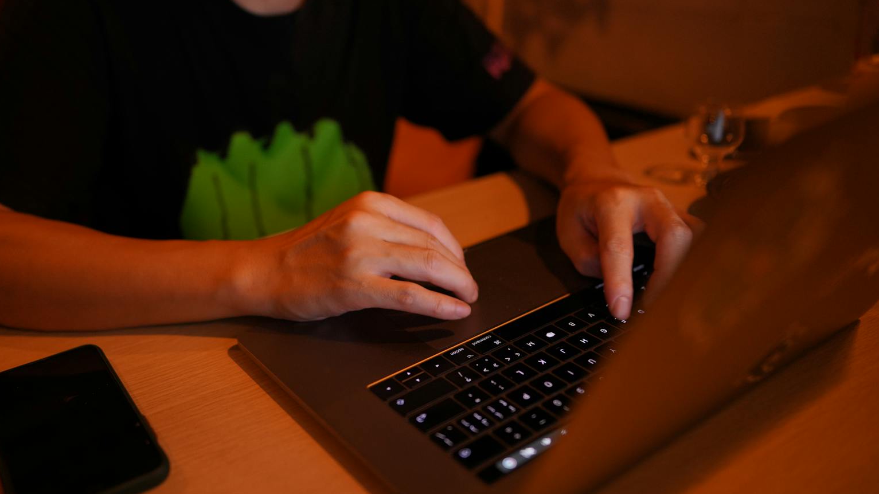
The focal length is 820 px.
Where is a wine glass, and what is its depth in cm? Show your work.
Pixel: (714, 137)
Edge pixels: (700, 185), (723, 103)
Size in the image = sqrt((723 - 700)^2 + (185 - 103)^2) = 85 px
Real size: about 11.2 cm
Depth = focal length * real size / size in the image = 820 * 11.2 / 85 = 108.0 cm
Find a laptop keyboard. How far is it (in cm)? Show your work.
Pixel: (510, 381)
Edge pixels: (422, 432), (647, 276)
Size in the image = sqrt((647 - 422)^2 + (432 - 276)^2) = 274 px
Real size: about 20.4 cm
Depth = focal length * real size / size in the image = 820 * 20.4 / 274 = 61.1 cm
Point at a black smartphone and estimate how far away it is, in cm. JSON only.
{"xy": [67, 439], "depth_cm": 58.8}
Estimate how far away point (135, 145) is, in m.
1.076
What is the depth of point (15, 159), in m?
0.848
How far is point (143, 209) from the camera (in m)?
1.146
